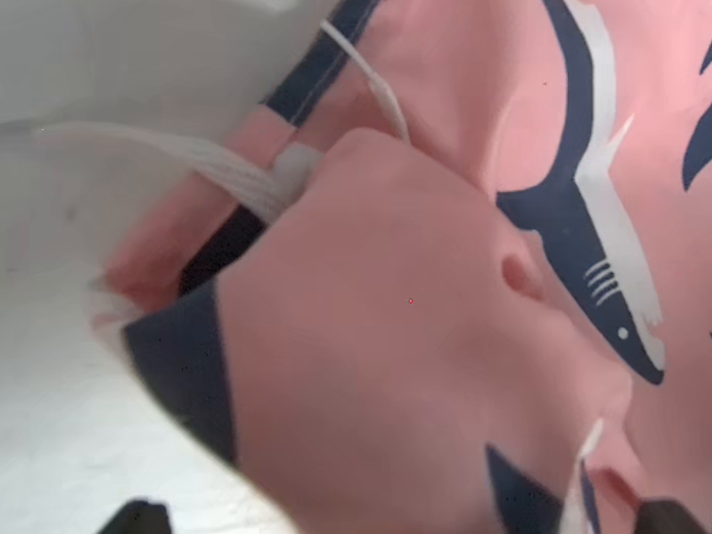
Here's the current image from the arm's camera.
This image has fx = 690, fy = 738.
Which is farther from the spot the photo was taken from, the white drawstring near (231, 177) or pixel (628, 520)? Of the pair the white drawstring near (231, 177) and pixel (628, 520), the one farther out is pixel (628, 520).
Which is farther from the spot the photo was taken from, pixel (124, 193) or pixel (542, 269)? Of the pair pixel (124, 193) and pixel (542, 269), the one farther out is pixel (542, 269).
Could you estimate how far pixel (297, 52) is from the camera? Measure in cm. In this image, the depth of pixel (297, 52) is roughly 14.9 centimeters.
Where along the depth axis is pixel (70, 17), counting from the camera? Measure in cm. In camera coordinates, pixel (70, 17) has a depth of 13.2 centimeters.
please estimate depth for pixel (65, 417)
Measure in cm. Looking through the camera, pixel (65, 417) is about 14.4 centimeters away.
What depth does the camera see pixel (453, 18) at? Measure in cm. From where the picture was taken, pixel (453, 18) is about 14.6 centimeters away.
